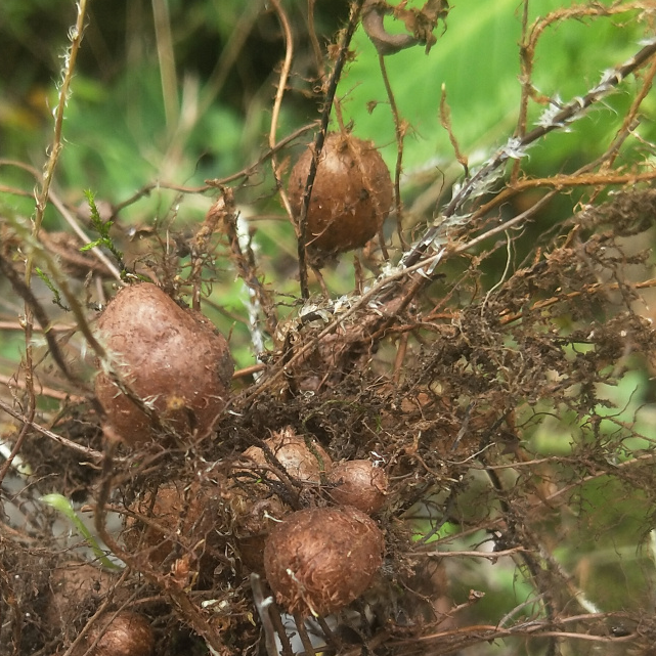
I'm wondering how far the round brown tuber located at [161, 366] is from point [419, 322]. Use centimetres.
4.7 cm.

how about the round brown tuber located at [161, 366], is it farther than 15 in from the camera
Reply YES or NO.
NO.

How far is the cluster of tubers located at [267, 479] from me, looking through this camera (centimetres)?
17.4 cm.

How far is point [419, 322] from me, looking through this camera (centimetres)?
18.7 cm.

